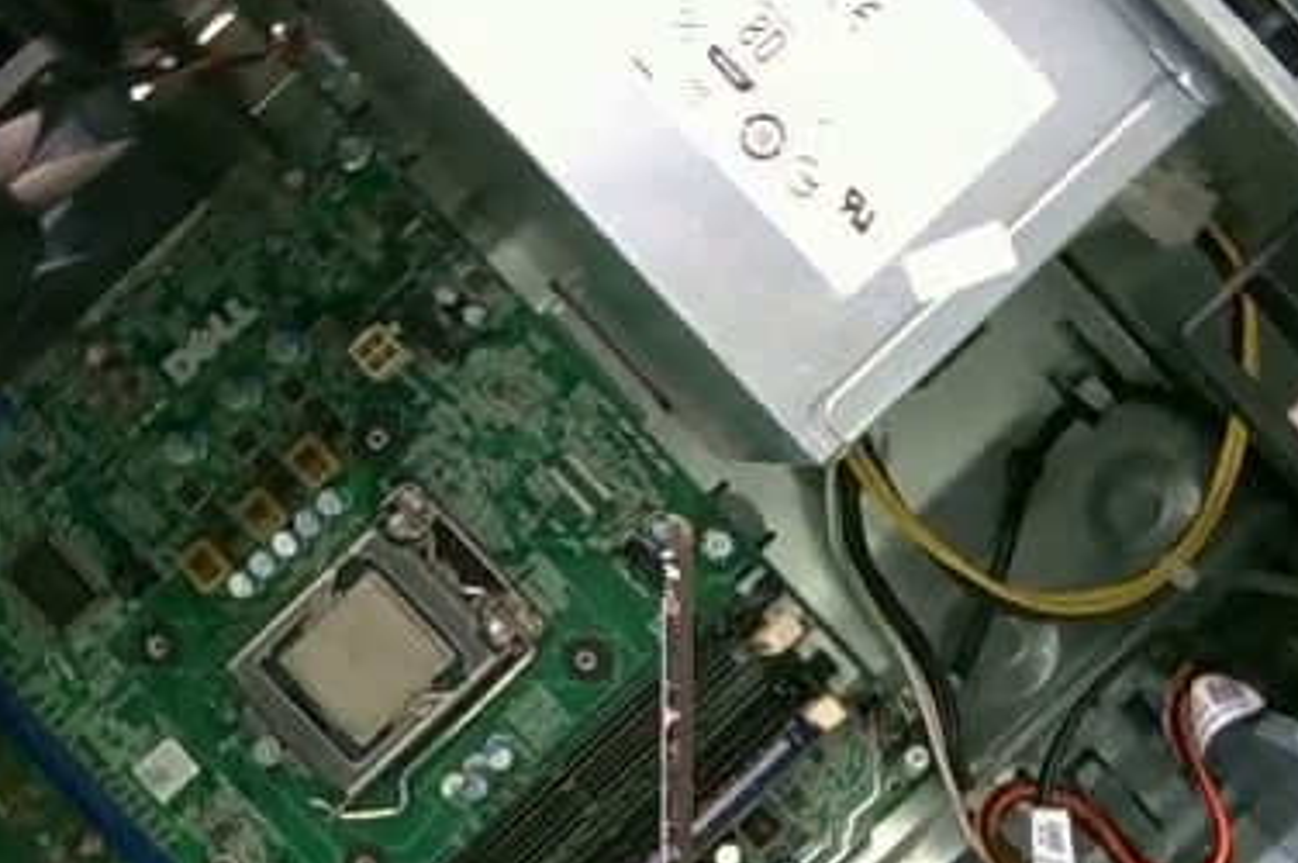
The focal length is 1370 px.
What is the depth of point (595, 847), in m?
0.33
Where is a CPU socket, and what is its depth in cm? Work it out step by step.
Location: (409, 633)
Endpoints: (294, 750), (482, 557)
Apparent size = √((482 − 294)² + (750 − 557)²) = 269 px
Physical size ≈ 6.5 cm
Distance from the camera = focal length × physical size / apparent size = 1370 × 6.5 / 269 = 33.1 cm
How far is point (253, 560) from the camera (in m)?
0.33
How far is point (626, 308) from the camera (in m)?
0.26
